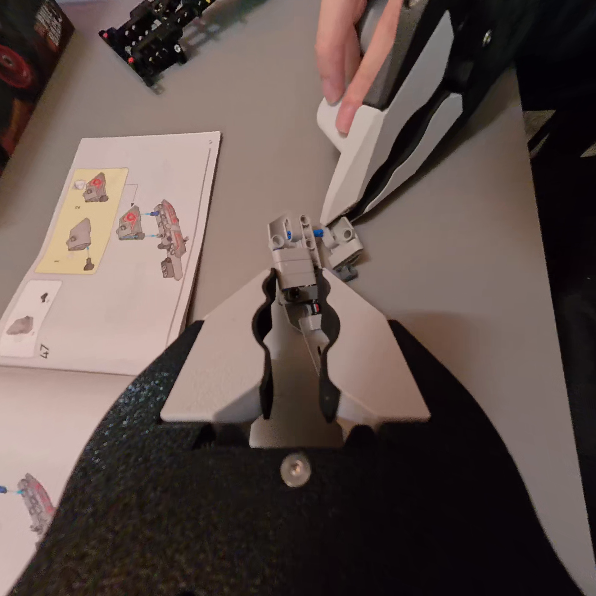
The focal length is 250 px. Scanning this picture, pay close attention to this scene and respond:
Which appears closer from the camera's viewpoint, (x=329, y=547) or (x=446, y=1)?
(x=329, y=547)

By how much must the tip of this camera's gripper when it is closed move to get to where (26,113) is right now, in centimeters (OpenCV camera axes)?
(-25.2, -15.7, 8.0)

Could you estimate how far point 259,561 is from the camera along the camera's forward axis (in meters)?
0.039

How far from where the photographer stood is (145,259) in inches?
7.06

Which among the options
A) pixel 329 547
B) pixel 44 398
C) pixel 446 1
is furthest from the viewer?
pixel 44 398

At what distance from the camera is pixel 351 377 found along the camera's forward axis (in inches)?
2.90

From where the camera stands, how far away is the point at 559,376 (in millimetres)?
137

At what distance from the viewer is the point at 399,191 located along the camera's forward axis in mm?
178

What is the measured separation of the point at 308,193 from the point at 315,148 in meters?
0.042

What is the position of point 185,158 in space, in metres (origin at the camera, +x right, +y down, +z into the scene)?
(-0.091, -0.113, 0.203)

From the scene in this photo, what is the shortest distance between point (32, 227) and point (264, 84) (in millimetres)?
224

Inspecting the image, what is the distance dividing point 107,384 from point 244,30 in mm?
328

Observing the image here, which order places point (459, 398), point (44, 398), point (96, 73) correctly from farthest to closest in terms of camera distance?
point (96, 73) → point (44, 398) → point (459, 398)

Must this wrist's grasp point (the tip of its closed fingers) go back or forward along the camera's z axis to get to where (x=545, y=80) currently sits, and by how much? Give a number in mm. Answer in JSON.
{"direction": "forward", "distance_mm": 69}

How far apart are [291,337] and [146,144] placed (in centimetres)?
20.6

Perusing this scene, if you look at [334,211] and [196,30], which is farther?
[196,30]

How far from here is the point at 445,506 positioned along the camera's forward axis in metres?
0.045

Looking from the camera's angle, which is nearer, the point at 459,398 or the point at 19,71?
the point at 459,398

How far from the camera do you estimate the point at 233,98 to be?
21.8cm

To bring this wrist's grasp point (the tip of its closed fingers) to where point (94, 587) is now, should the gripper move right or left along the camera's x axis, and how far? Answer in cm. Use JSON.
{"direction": "left", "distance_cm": 3.0}

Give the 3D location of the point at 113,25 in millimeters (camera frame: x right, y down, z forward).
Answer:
(-194, -287, 264)

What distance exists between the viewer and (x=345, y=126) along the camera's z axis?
136 mm

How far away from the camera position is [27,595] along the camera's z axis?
0.039 m

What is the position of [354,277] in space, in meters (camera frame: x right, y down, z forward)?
(0.037, -0.013, 0.163)

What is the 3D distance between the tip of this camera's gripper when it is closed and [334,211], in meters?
0.045

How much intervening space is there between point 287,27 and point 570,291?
12.60 inches
